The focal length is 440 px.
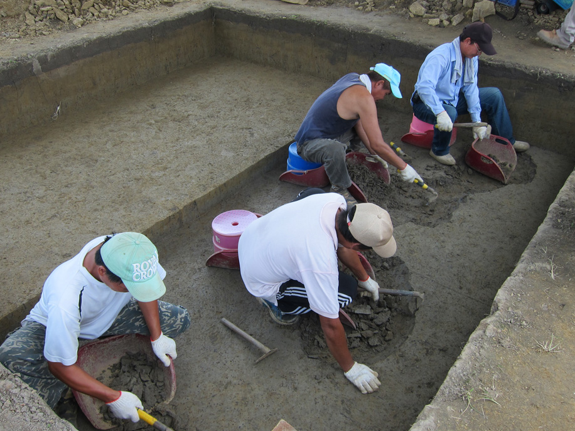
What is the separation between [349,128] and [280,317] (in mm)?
1940

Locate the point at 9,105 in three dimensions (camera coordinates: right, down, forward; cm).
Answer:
(-274, -109, 429)

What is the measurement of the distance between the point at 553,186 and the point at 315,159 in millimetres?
2241

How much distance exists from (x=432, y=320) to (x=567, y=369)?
898mm

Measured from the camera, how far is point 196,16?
582 centimetres

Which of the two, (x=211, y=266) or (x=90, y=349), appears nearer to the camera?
(x=90, y=349)

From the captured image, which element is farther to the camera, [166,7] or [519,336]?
[166,7]

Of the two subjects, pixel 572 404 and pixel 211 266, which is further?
pixel 211 266

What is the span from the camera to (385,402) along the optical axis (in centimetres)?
250

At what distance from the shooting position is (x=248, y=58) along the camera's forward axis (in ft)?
19.9

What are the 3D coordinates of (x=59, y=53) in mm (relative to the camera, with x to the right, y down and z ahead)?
(-2367, -1687, 4539)

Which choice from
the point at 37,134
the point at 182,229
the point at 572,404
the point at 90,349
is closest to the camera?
the point at 572,404

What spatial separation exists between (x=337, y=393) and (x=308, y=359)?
28 cm

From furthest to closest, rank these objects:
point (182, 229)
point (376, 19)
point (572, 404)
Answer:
point (376, 19)
point (182, 229)
point (572, 404)

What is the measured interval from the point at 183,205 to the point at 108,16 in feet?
10.9

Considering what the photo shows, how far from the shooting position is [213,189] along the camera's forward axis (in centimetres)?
379

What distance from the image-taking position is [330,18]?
17.9 ft

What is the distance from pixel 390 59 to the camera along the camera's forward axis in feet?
16.5

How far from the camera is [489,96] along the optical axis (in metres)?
4.34

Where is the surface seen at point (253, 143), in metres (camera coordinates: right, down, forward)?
(-0.33, -0.71, 4.37)

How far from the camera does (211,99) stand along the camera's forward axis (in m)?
5.15

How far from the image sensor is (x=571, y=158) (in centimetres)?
449

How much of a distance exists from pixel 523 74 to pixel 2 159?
16.5 ft
